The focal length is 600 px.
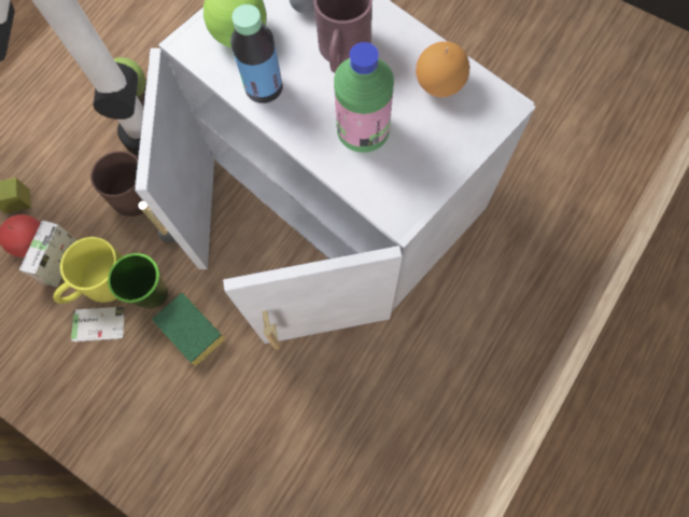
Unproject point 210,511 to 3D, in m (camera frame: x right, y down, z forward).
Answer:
(-0.203, 0.382, 0.914)

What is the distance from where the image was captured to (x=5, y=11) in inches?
29.53

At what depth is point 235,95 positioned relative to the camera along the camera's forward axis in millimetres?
781

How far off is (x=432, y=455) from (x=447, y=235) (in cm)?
34.0

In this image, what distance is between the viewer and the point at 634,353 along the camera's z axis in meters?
1.74

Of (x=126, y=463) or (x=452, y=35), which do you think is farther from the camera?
(x=452, y=35)

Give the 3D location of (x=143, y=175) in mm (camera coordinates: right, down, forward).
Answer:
(-248, -103, 747)

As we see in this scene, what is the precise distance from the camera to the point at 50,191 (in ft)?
3.60

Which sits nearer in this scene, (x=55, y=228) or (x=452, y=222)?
(x=452, y=222)

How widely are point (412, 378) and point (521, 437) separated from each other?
0.632ft

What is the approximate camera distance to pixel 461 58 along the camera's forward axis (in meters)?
0.72

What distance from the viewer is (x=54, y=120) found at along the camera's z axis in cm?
114.5

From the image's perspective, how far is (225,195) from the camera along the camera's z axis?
1.08 metres

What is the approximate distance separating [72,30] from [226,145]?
0.33 metres

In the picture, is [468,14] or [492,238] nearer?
[492,238]

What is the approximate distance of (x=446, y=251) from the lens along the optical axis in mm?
1038

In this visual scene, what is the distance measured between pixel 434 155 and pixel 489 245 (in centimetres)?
34.4
